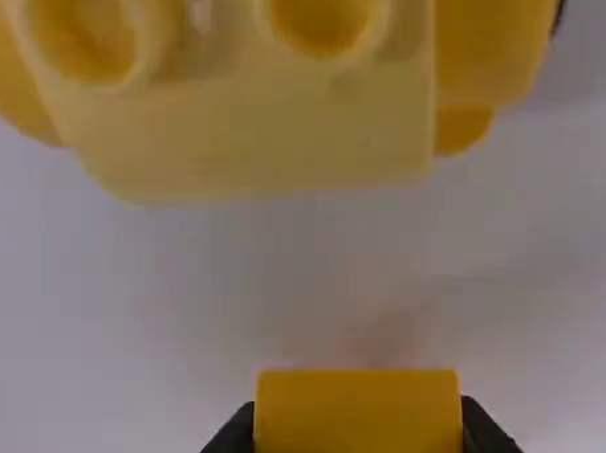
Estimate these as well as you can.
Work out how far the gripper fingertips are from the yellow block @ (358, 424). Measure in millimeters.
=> About 18 millimeters straight-line.
